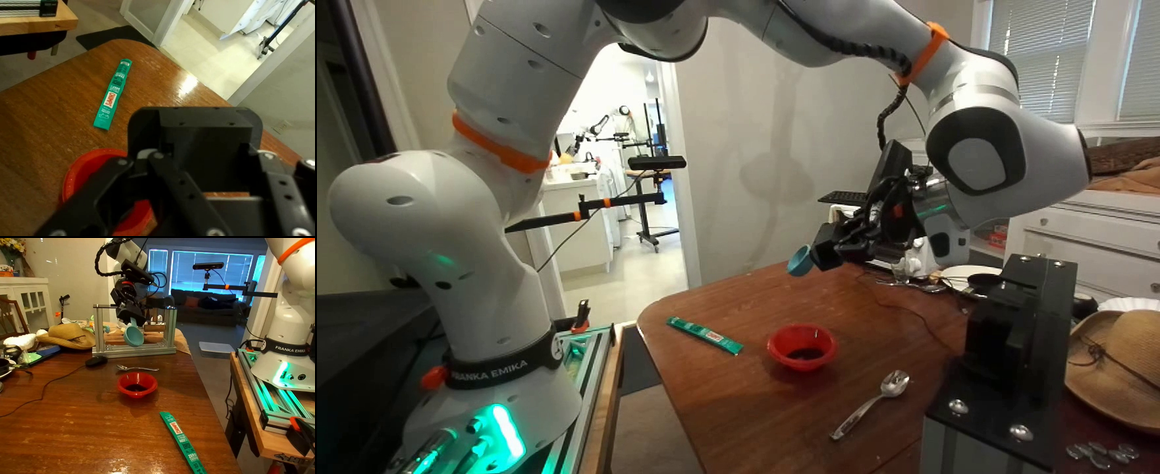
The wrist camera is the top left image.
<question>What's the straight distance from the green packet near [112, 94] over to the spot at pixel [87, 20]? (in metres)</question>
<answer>1.97</answer>
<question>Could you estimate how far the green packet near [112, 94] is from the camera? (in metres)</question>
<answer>0.55</answer>
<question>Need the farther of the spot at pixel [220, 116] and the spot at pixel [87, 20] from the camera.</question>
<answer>spot at pixel [87, 20]</answer>
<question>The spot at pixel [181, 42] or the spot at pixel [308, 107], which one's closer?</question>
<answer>spot at pixel [308, 107]</answer>
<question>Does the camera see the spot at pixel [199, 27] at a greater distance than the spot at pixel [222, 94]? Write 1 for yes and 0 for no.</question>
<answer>1</answer>
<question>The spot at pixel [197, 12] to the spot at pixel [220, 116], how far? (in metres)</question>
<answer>3.75</answer>
